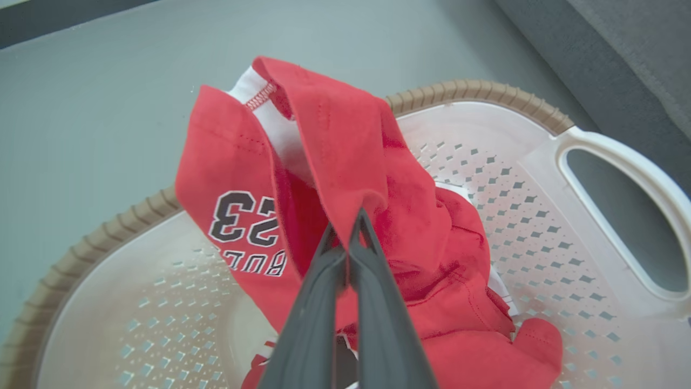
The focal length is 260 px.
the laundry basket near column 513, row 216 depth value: 8 in
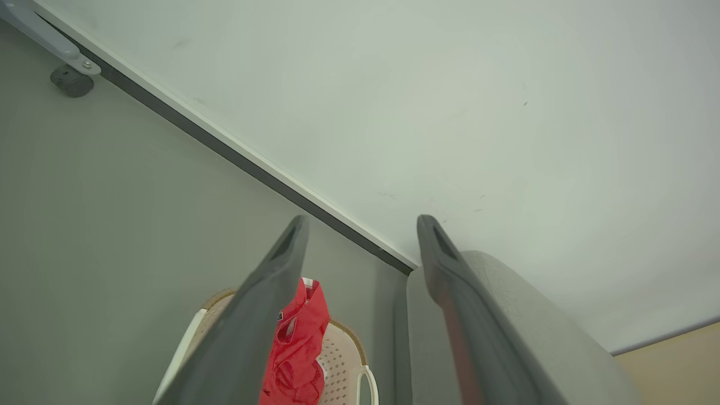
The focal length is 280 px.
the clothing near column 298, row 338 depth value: 18 in
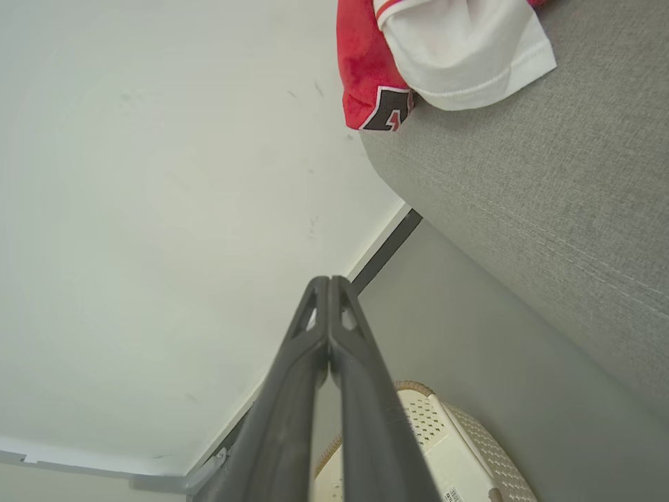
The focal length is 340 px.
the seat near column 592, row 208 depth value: 7 in
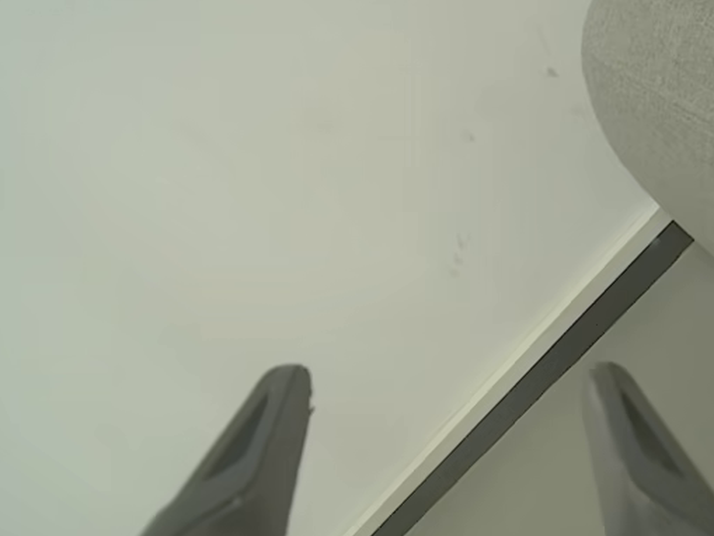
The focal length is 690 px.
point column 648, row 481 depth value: 3 in
